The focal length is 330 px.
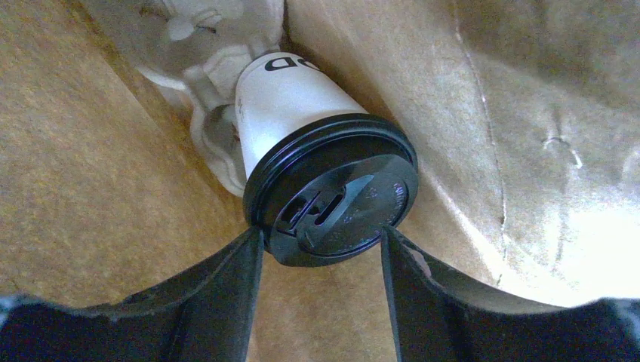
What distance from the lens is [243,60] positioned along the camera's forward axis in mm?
187

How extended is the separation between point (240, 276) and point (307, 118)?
0.071 meters

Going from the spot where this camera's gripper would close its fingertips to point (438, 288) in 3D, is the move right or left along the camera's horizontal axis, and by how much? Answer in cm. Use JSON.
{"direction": "right", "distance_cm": 2.8}

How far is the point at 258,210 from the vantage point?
0.431ft

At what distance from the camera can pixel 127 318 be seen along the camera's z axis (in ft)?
0.156

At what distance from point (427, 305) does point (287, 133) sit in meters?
0.088

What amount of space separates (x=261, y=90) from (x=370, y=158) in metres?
0.076

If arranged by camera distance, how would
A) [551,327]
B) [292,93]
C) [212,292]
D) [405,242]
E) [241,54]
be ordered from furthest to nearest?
[241,54] → [292,93] → [405,242] → [212,292] → [551,327]

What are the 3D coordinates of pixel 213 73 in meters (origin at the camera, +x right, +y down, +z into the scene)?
(-0.064, -0.063, 0.187)

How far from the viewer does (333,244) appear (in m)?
0.147

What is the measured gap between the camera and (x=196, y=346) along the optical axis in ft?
0.238

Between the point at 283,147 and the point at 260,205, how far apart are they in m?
0.025

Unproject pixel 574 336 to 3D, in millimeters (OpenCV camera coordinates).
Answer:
(30, 19, 39)

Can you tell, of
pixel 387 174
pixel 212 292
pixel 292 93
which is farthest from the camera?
pixel 292 93

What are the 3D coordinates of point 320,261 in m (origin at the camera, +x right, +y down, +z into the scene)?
(-0.002, 0.036, 0.150)

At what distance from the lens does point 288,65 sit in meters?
0.175

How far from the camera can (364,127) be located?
130 millimetres

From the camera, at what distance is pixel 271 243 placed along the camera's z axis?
0.134m

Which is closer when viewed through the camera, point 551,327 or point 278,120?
point 551,327

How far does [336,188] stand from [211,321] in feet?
0.217

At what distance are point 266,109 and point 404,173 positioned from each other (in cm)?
7.1

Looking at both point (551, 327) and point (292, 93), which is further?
point (292, 93)

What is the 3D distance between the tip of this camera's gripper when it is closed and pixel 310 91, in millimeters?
63

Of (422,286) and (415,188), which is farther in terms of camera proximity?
(415,188)

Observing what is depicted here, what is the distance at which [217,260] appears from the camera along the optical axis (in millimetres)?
95

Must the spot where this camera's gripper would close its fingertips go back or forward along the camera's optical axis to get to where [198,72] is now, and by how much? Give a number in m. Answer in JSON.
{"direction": "forward", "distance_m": 0.038}

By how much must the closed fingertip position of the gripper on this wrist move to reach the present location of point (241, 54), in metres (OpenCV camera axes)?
(-0.046, -0.091, 0.036)
